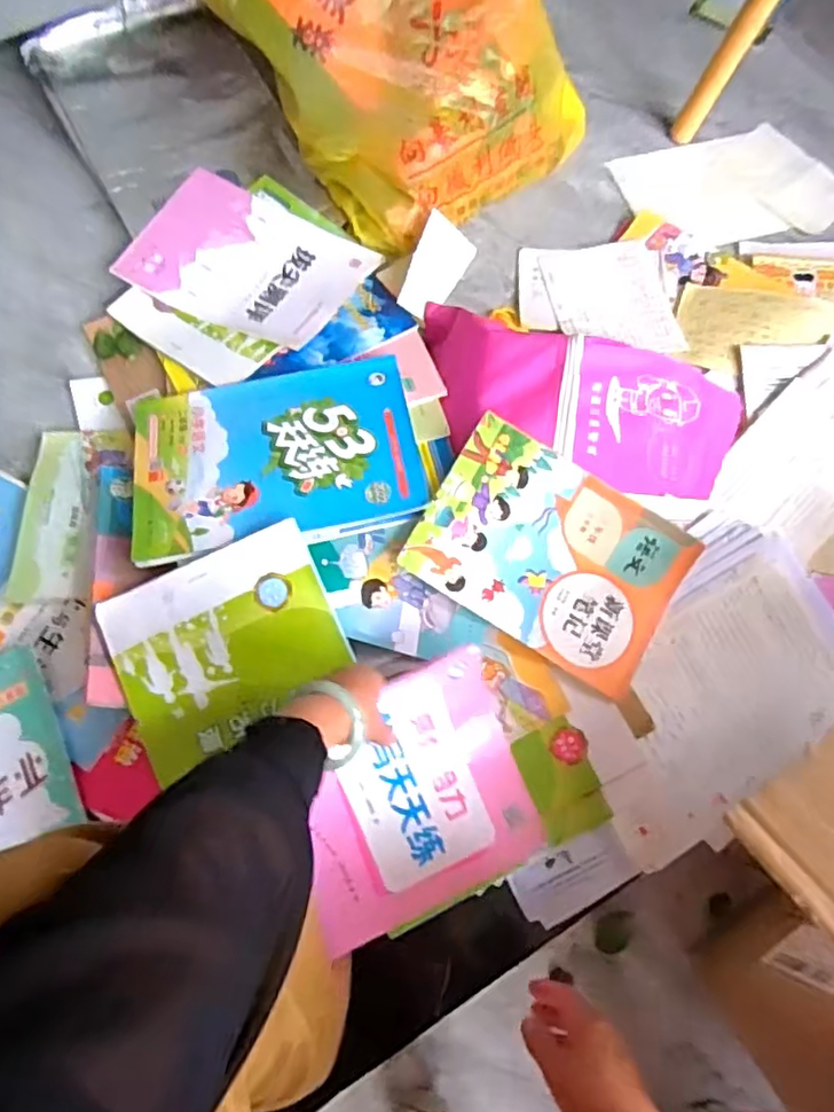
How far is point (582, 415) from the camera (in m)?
0.714
